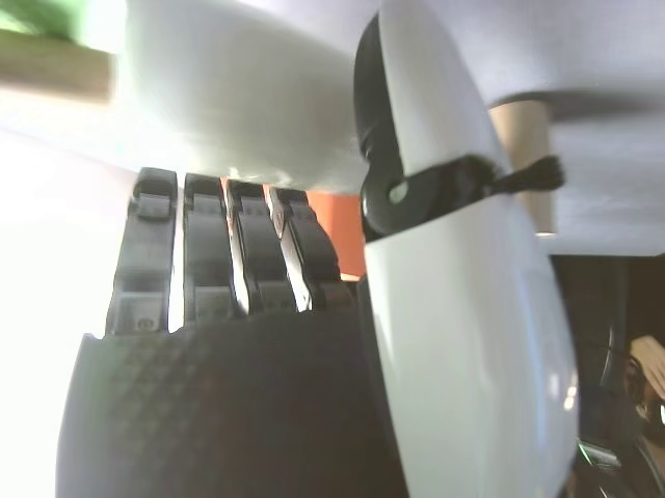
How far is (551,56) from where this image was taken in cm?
13.0

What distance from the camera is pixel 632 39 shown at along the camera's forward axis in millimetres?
116

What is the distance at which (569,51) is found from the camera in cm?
12.6

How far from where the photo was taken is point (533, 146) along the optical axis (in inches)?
5.98

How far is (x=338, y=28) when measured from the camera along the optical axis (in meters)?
0.126

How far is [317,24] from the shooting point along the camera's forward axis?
12.5cm

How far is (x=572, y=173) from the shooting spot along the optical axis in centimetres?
24.2

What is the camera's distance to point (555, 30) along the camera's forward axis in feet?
0.384
